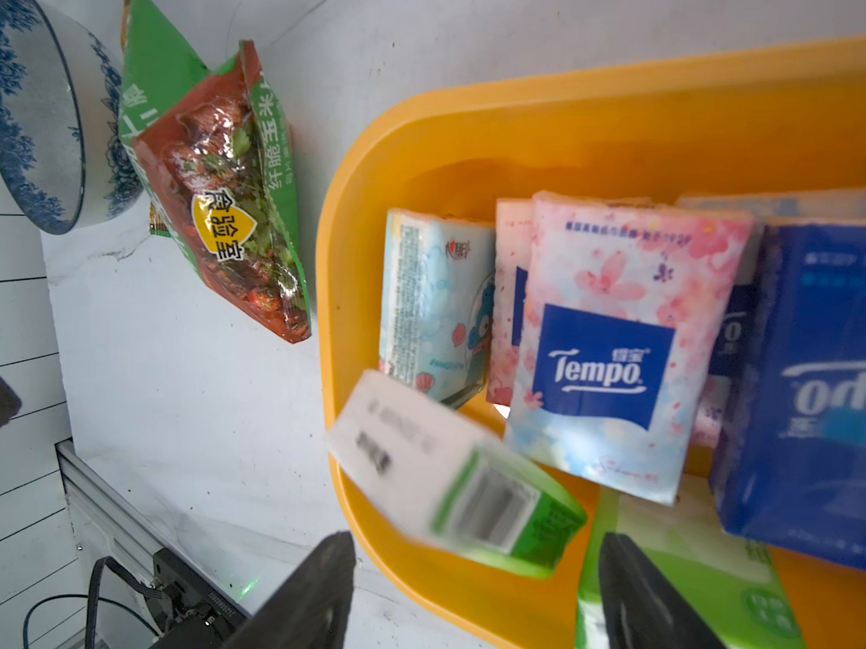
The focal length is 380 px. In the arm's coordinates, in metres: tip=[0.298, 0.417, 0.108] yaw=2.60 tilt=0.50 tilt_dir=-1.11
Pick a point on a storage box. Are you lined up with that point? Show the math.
Storage box: at (336, 294)
Where the gripper would land: (501, 520)
Error right in the image ≈ -0.066 m
Error up in the image ≈ 0.056 m
Image right, in the arm's axes = (cos(yaw), sin(yaw)) = (cos(2.60), sin(2.60)) = (-0.857, 0.516)
Image up, in the arm's axes = (-sin(yaw), cos(yaw)) = (-0.516, -0.857)
Move = error right × image right + error up × image up = -0.066 × (-0.857, 0.516) + 0.056 × (-0.516, -0.857) = (0.028, -0.082) m
Target = tip + move = (0.298, 0.417) + (0.028, -0.082) = (0.326, 0.335) m
Length of the move = √(0.028² + (-0.082)²) = 0.087 m
Lined up (within 0.02 m)? 0.087 ≥ 0.02, so no
